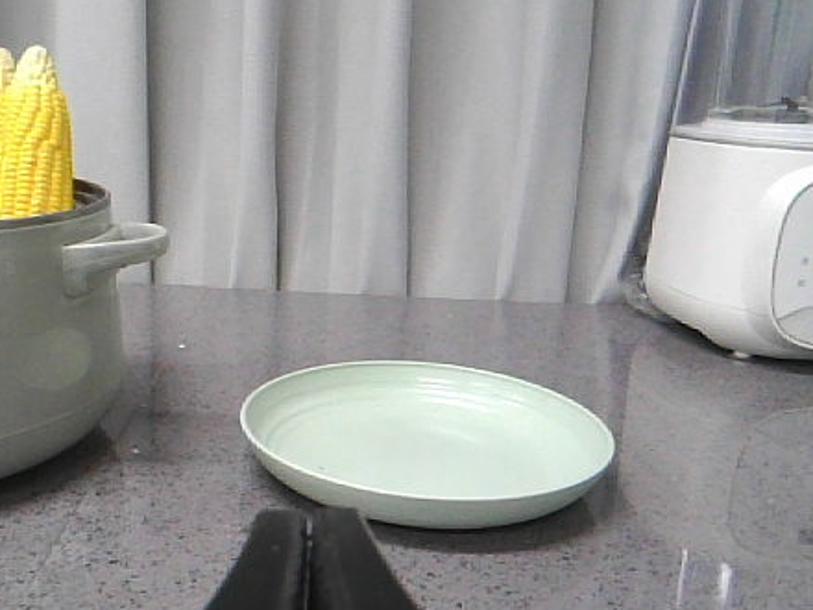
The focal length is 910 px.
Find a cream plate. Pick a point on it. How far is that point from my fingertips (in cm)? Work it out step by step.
Where the fingertips would meet: pixel (313, 575), depth ≈ 12.0 cm
Cream plate: pixel (409, 442), depth ≈ 52.1 cm
Forward = object depth - fingertip depth = 52.1 - 12.0 = 40.1 cm
Right of the fingertips ≈ 5.5 cm
Down from the fingertips ≈ 2.4 cm
Straight-line distance = √(forward² + right² + down²) = √(40.1² + 5.5² + 2.4²) = 40.5 cm
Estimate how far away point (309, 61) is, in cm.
85.3
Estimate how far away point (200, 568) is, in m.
0.40
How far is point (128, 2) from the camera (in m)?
0.82
